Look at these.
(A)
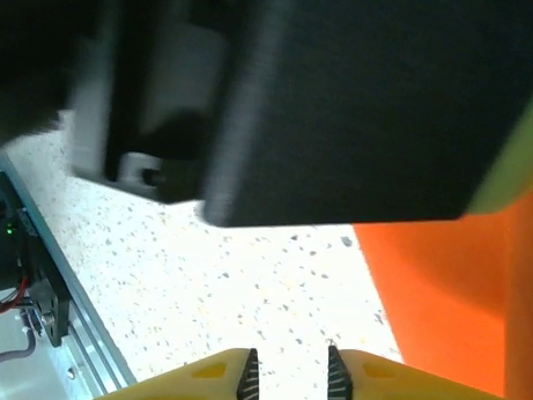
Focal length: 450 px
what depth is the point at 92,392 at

369 mm

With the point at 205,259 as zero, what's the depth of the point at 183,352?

31 mm

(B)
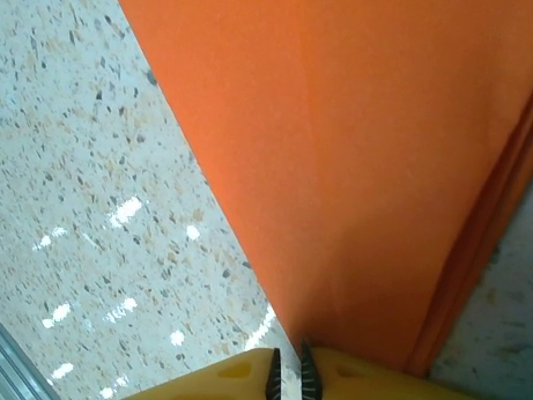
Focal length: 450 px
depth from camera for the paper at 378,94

60 mm

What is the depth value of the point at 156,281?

124 mm

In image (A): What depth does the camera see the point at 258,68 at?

50 mm

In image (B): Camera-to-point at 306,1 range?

63 mm

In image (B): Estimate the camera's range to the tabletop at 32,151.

149 mm

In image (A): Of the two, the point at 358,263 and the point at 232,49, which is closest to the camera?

the point at 232,49

